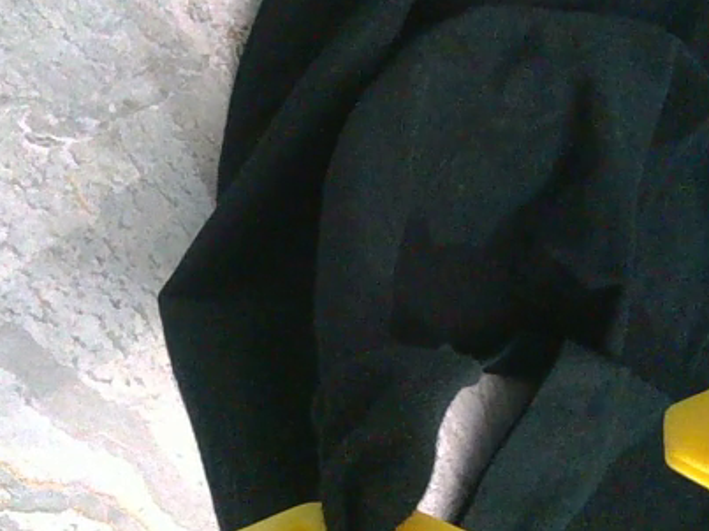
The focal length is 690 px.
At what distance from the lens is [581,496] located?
0.30 m

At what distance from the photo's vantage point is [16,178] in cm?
16.7

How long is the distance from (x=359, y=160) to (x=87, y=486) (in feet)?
0.37

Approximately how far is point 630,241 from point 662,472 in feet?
0.41

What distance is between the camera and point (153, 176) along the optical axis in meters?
0.19

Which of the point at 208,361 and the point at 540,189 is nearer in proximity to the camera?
the point at 208,361

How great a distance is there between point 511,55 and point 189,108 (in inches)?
4.89

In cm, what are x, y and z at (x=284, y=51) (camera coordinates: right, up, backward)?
(-2.2, 6.5, -21.1)

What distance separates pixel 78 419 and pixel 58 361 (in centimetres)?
1.6

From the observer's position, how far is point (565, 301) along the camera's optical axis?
280mm

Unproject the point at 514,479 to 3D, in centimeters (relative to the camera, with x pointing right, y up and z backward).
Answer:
(6.4, -8.6, -27.7)

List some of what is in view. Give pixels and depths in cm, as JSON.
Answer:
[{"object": "black shirt", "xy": [521, 178], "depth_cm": 26.7}]

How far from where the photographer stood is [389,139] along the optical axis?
198 mm

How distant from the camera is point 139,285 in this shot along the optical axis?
0.616 ft

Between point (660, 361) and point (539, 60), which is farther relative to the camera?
point (660, 361)

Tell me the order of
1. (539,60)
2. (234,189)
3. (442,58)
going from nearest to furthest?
(234,189) → (442,58) → (539,60)

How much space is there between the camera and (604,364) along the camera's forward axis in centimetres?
28.8

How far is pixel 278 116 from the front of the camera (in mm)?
202
